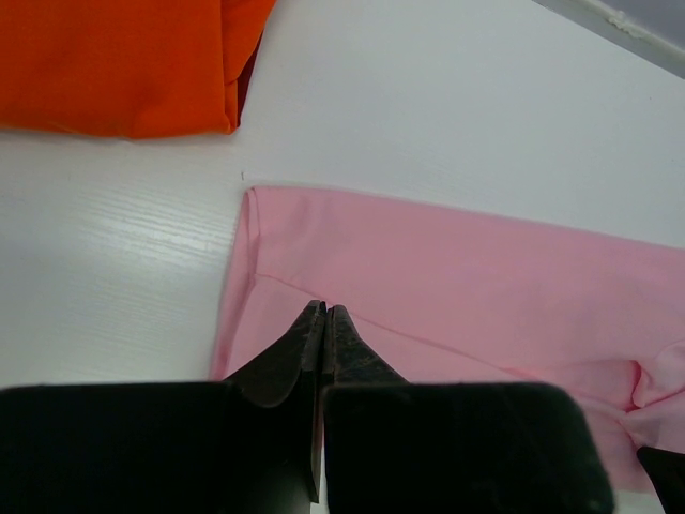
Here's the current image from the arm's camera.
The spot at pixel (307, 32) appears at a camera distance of three hundred twenty-six millimetres.
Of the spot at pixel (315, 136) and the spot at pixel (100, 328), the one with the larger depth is the spot at pixel (315, 136).
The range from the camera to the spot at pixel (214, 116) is two hundred seventy-nine millimetres.
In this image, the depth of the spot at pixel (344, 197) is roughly three hundred thirty-two millimetres.
